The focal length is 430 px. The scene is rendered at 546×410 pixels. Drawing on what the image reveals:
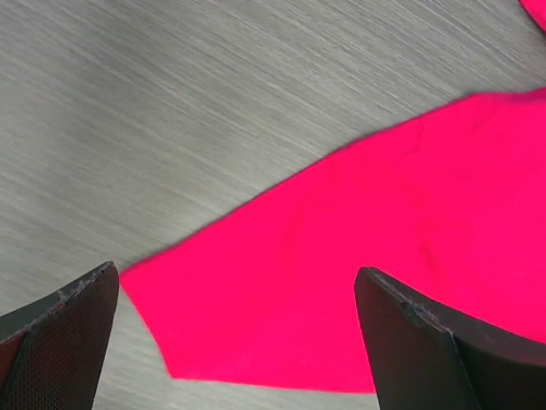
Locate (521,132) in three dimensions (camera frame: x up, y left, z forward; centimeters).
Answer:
(6.1, -21.0, 37.4)

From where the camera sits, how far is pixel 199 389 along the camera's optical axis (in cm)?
35.1

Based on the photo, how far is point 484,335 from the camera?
3.45 inches

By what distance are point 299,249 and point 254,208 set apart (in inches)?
2.01

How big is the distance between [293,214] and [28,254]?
20.5cm

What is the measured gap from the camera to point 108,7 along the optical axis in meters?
0.301

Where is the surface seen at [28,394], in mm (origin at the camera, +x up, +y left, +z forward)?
(-38, 49, 82)

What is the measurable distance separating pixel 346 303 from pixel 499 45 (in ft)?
0.813

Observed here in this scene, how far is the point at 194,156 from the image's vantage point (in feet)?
1.070

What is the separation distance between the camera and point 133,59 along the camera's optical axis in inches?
12.15

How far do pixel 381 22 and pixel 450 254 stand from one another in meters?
0.199

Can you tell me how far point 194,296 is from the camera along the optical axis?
338 mm

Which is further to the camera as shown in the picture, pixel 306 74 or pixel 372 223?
pixel 372 223

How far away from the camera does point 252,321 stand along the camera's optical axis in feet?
1.148

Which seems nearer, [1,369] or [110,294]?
[1,369]

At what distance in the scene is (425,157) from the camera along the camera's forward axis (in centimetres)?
36.1

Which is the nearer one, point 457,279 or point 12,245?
point 12,245

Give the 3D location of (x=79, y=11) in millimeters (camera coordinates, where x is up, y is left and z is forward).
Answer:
(136, 136, 297)

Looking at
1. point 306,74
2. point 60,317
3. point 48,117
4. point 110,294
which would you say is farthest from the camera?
point 306,74

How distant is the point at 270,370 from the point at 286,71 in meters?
0.243

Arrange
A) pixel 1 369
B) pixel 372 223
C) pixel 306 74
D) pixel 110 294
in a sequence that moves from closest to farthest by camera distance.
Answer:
pixel 1 369, pixel 110 294, pixel 306 74, pixel 372 223

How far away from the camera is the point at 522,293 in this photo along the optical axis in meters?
0.395

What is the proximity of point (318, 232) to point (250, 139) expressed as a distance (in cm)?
9.3
